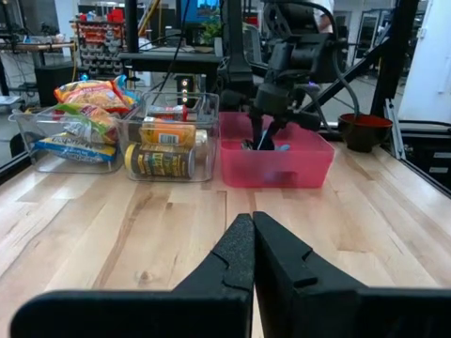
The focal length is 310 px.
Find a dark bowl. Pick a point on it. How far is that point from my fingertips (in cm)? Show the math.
Where the fingertips would meet: at (249, 225), depth: about 11.0 cm
Dark bowl: at (365, 130), depth: about 64.4 cm
Forward = object depth - fingertip depth = 64.4 - 11.0 = 53.4 cm
Right of the fingertips: about 29.7 cm
Down from the fingertips: about -10.6 cm
Total distance = sqrt(forward^2 + right^2 + down^2) = sqrt(53.4^2 + 29.7^2 + (-10.6)^2) = 62.0 cm
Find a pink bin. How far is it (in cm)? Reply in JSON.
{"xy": [295, 168], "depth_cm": 49.4}
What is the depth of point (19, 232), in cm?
37.1
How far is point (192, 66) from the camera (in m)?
1.168
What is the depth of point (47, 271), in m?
0.312
